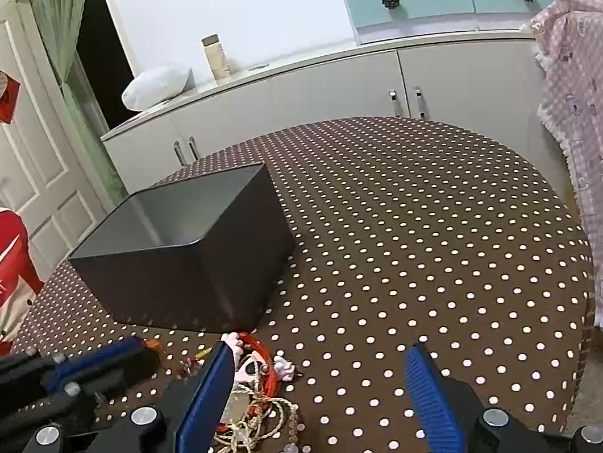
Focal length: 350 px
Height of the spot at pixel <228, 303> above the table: 25 millimetres.
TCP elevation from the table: 37 millimetres.
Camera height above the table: 142 millimetres.
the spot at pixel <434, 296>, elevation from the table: 0 millimetres.
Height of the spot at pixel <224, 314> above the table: 18 millimetres.
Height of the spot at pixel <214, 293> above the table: 35 millimetres.
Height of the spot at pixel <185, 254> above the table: 62 millimetres.
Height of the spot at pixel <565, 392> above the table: 0 millimetres.
